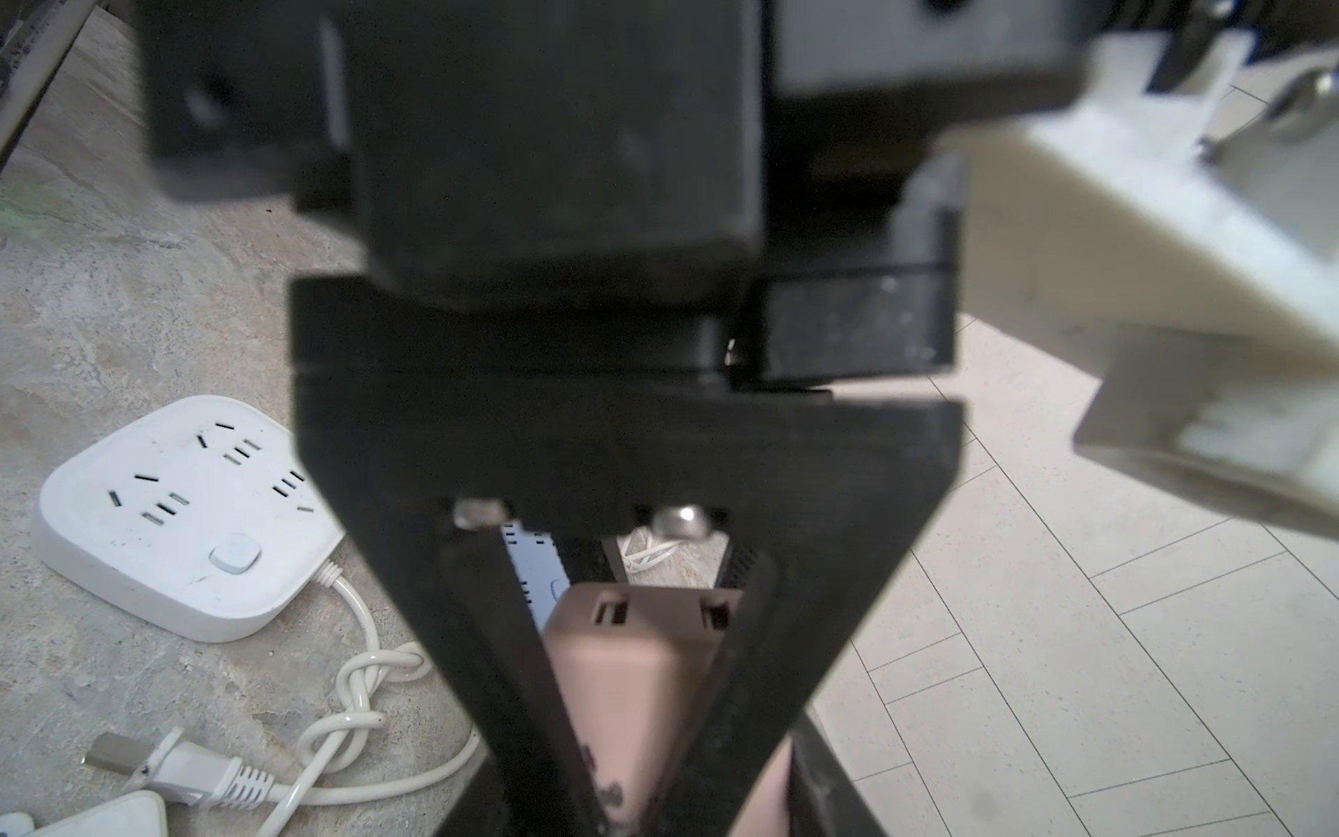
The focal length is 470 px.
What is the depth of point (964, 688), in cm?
54.0
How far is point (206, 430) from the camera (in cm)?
23.5
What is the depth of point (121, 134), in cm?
32.4
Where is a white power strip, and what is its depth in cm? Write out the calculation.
Position in the image: (183, 521)
Edge pixels: (126, 426), (240, 637)
Apparent size = sqrt((240 - 126)**2 + (637 - 426)**2) = 240 px
Actual size ~ 10.3 cm
Distance from the camera = focal length * actual size / apparent size = 470 * 10.3 / 240 = 20.2 cm
